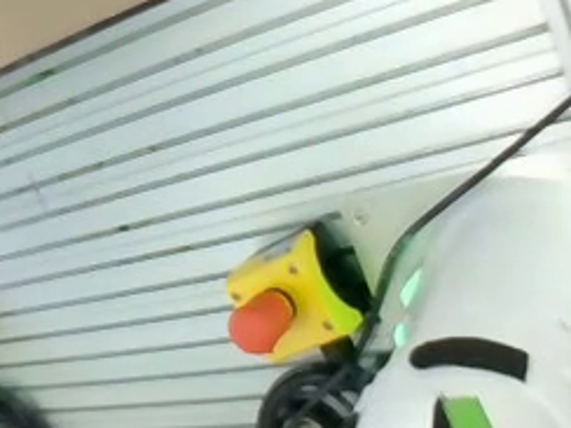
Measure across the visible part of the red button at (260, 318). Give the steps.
Actual size ≈ 4.8 cm
Endpoints: (239, 347), (280, 293)
Size in the image = √((280 − 239)² + (347 − 293)²) = 68 px
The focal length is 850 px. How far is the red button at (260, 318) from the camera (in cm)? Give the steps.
Depth = focal length × actual size ÷ size in the image = 850 × 4.8 ÷ 68 = 60.0 cm
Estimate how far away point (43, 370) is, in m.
0.88
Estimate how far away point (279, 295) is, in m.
0.60
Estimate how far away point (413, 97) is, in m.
0.56
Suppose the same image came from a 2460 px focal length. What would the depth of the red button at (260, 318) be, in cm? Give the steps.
Depth = focal length × actual size ÷ size in the image = 2460 × 4.8 ÷ 68 = 173.6 cm
